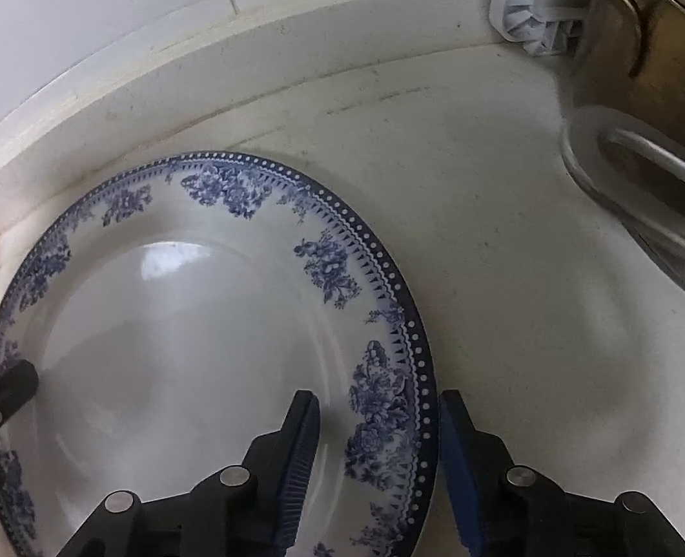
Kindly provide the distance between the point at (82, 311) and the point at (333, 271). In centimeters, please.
12.3
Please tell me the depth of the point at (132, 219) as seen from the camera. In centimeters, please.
16.6
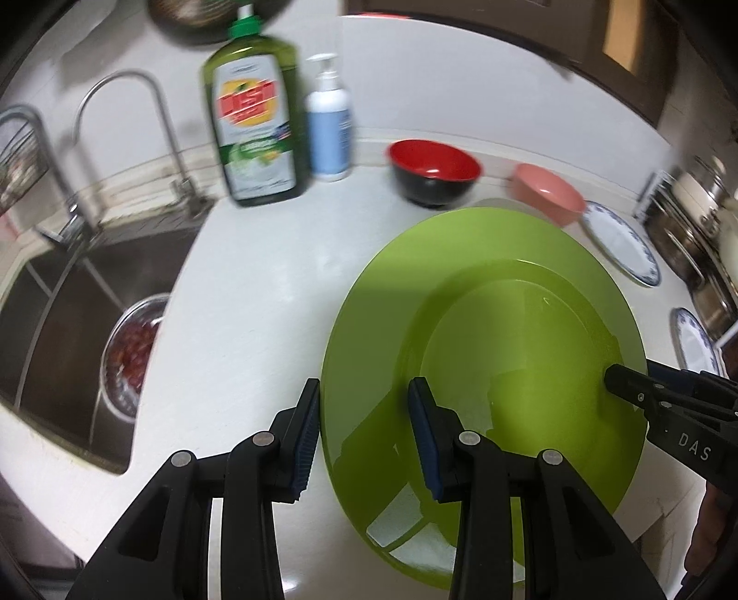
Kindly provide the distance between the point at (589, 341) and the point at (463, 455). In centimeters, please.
14.1
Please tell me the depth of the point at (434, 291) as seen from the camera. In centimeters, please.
13.8
